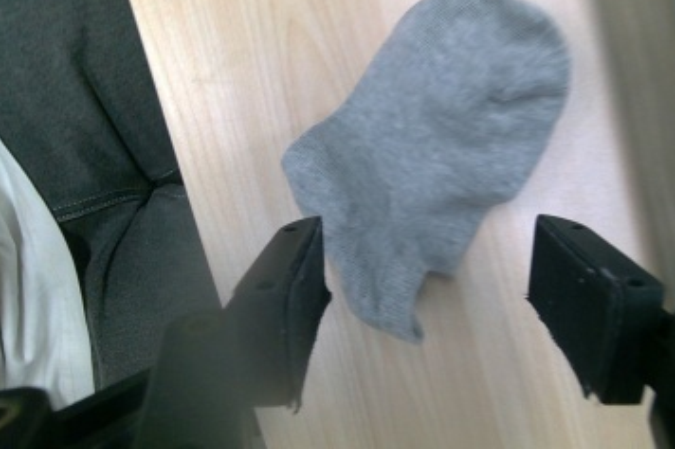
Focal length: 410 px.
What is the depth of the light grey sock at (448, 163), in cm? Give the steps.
True size ≈ 7.7 cm
Opposite edges: (349, 98), (504, 200)
Apparent size = √((504 - 349)² + (200 - 98)²) = 186 px
Depth = focal length · true size / apparent size = 410 · 7.7 / 186 = 17.0 cm
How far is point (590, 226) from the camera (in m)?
0.165
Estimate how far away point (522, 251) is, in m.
0.170
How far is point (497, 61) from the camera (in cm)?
14.8
